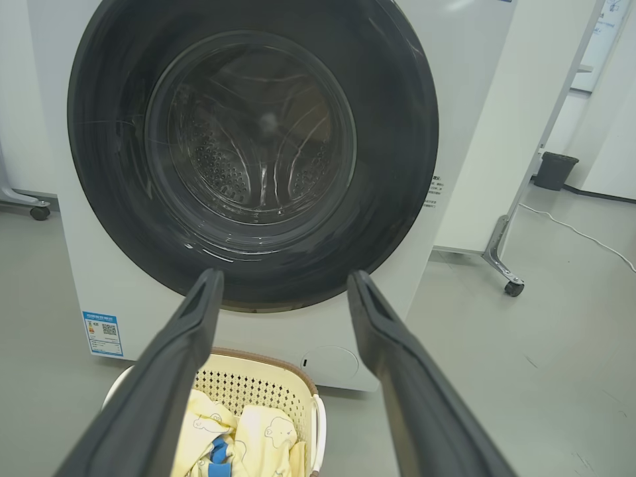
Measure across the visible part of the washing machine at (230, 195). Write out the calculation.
Physical span ≈ 58.2 cm
Opposite edges: (58, 195), (450, 195)
Span in the image = 450 - 58 = 392 px
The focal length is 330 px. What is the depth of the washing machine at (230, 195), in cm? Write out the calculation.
Depth = focal length * physical span / span in the image = 330 * 58.2 / 392 = 49.0 cm
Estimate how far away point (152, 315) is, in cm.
59.2
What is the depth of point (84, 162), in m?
0.445
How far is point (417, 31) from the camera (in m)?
0.380
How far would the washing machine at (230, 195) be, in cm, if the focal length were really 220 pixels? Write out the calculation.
Depth = focal length * physical span / span in the image = 220 * 58.2 / 392 = 32.7 cm
